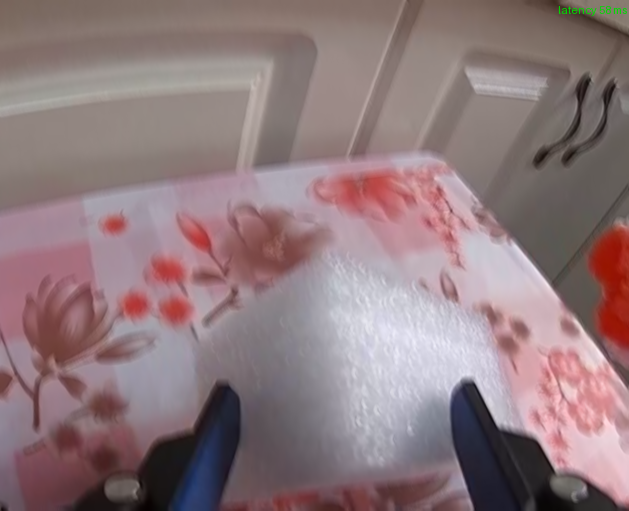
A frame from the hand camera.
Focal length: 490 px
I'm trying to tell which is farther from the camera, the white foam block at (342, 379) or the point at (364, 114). The point at (364, 114)
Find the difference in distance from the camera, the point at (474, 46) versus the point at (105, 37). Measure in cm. Approximately 11.9cm
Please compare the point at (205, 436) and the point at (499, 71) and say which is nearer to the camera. The point at (205, 436)
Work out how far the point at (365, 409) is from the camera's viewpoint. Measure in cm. Approximately 11.1cm
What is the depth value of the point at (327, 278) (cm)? Approximately 12.1cm
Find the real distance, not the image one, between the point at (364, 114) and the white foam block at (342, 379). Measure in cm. Approximately 28.5cm
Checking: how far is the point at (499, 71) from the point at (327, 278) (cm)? Approximately 35.0cm
